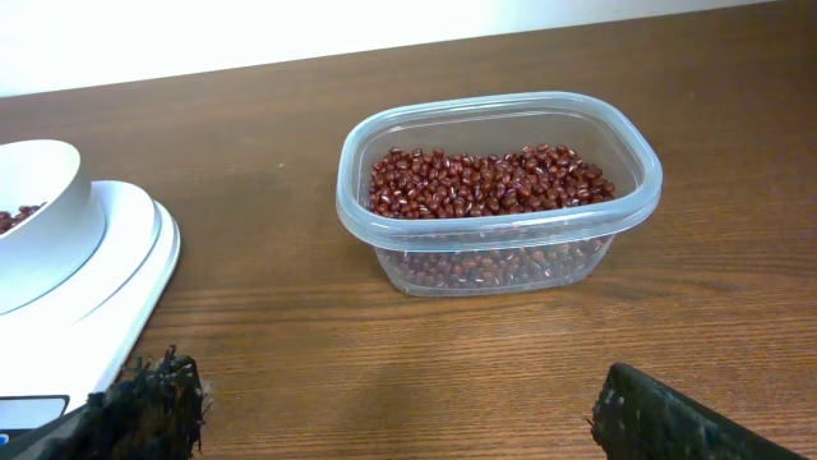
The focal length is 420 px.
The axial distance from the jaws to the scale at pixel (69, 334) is 108 millimeters.
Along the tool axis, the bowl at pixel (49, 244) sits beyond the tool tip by 119 millimeters.
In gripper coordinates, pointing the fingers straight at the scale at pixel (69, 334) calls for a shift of 185 millimeters to the left and 75 millimeters down.
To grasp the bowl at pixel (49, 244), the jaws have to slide left.
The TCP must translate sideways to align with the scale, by 185 millimeters to the left.
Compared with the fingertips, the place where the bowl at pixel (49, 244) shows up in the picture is higher.
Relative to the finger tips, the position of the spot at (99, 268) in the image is higher.
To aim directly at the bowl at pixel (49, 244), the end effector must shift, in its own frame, down.
